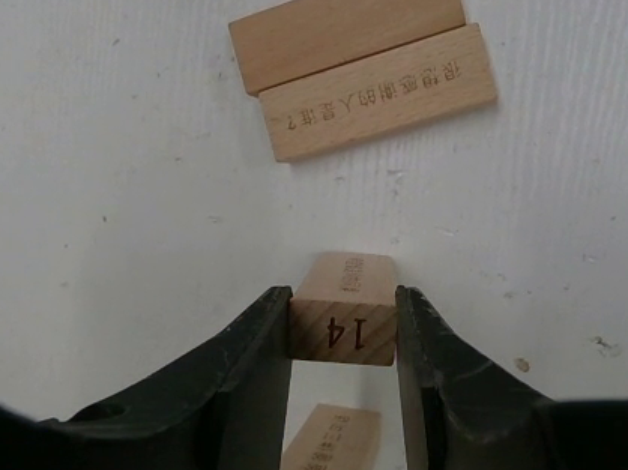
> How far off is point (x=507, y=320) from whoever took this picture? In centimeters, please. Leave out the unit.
19.5
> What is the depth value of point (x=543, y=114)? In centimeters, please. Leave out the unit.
18.5
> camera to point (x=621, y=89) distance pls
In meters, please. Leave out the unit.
0.178
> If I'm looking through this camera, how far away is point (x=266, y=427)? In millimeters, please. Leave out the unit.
105
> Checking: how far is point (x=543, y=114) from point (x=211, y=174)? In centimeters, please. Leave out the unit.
11.8
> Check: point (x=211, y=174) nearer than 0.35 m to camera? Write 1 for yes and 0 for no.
1
